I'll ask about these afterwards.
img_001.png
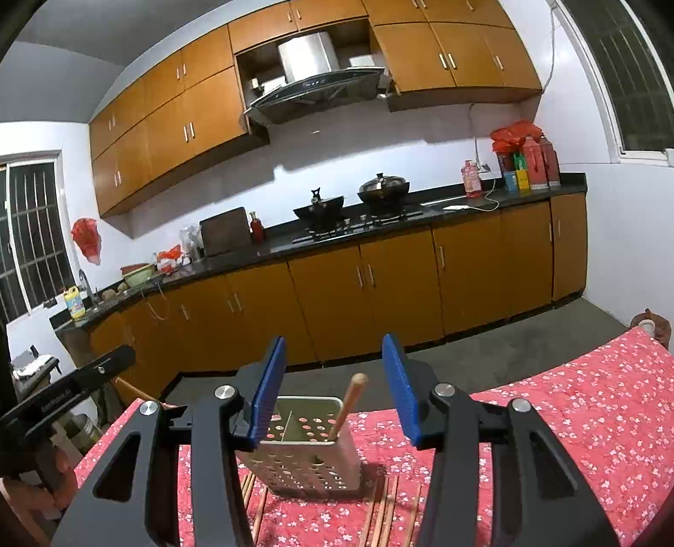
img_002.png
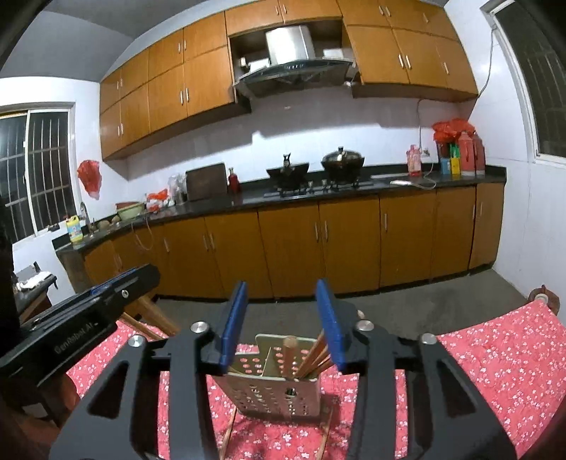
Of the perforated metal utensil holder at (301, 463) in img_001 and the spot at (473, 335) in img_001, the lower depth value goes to the perforated metal utensil holder at (301, 463) in img_001.
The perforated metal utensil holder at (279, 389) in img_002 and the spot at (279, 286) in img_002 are 1.31 metres apart.
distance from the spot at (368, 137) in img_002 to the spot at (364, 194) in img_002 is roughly 0.72 metres
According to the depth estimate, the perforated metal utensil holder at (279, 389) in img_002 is 0.19 metres from the camera.
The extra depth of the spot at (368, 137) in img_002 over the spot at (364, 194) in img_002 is 0.39 metres.
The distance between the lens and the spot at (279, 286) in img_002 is 1.49 metres.
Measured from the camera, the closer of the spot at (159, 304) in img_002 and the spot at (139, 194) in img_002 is the spot at (159, 304) in img_002.
